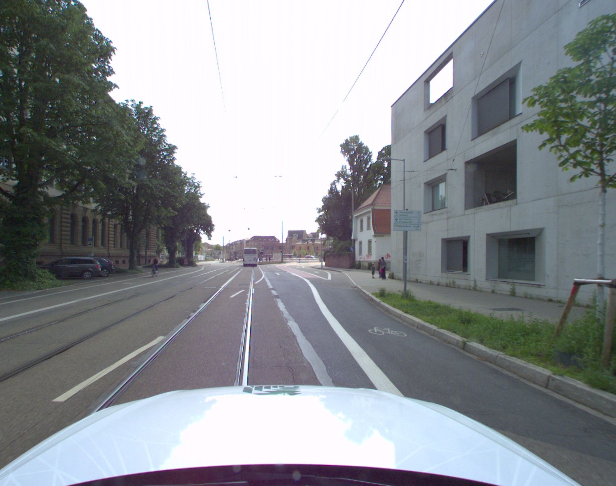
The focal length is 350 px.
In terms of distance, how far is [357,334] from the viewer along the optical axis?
727 centimetres

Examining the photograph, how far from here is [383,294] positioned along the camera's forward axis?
49.0ft

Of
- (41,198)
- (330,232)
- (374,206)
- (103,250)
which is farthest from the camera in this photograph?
(330,232)

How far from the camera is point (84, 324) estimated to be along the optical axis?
7160mm

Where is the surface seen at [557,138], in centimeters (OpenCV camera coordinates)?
(358, -149, 559)

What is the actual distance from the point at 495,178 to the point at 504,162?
910mm

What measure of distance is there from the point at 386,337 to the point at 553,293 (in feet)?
31.0

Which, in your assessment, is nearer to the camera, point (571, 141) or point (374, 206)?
point (571, 141)

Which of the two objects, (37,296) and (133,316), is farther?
(37,296)

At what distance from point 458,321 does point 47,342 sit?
28.9ft

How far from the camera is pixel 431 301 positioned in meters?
12.4

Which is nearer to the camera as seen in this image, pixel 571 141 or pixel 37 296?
pixel 571 141

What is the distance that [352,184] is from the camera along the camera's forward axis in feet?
219

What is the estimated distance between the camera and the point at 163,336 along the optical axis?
637 cm

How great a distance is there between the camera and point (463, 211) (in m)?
19.0

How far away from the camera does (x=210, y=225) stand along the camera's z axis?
5864cm

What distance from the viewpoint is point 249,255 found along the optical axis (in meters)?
59.5

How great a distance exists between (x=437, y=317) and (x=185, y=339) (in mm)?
6466

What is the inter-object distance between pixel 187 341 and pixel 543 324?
5.96 m

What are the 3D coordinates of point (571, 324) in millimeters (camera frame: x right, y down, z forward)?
(3871, 1216, 5663)

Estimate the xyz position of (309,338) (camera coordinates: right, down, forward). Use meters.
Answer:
(-0.02, 1.79, 6.55)

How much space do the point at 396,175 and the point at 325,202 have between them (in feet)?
130

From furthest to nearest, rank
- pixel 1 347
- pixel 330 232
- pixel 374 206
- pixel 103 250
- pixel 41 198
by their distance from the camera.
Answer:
pixel 330 232 → pixel 374 206 → pixel 103 250 → pixel 41 198 → pixel 1 347
